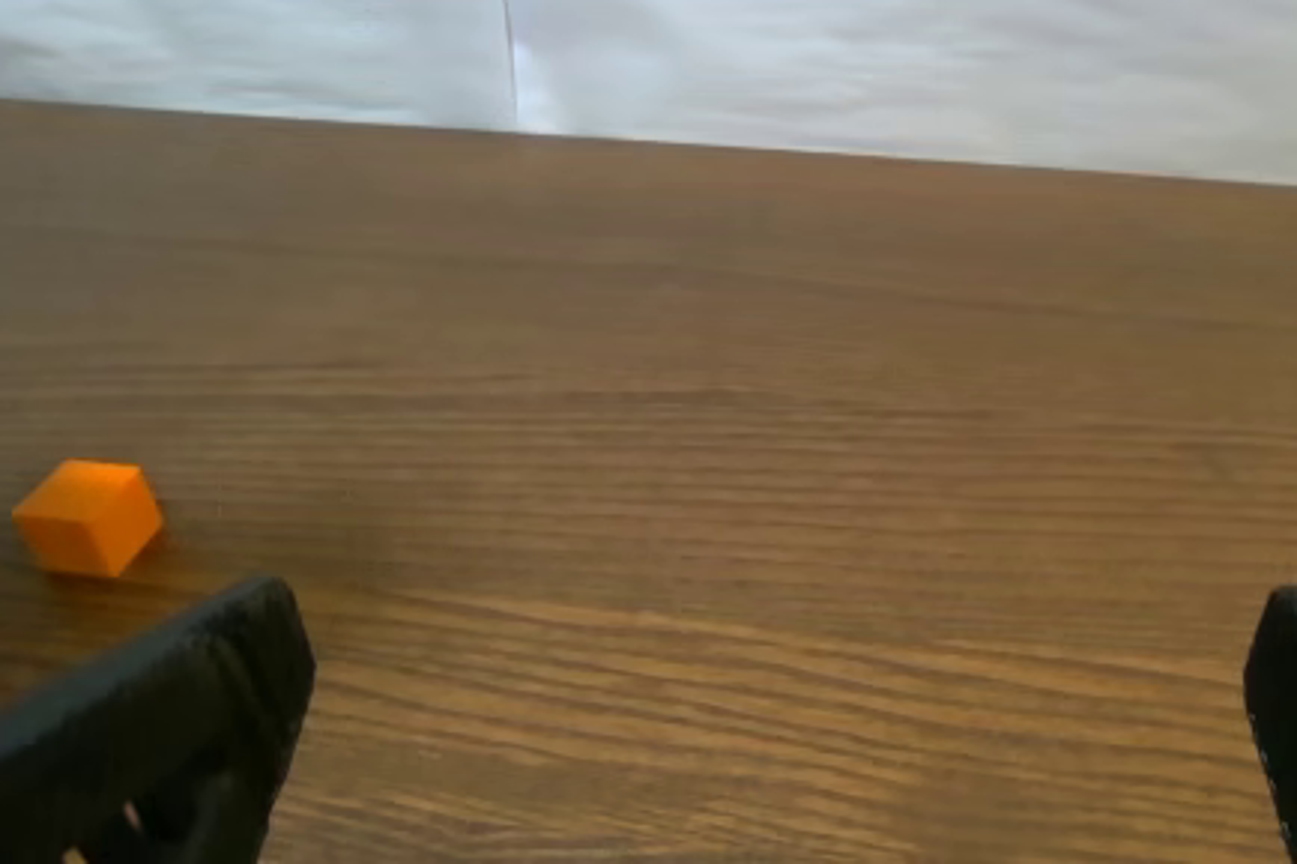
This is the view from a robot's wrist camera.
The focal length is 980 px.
### For my lab report, what is the width of the orange cube?
The breadth of the orange cube is about 0.045 m.

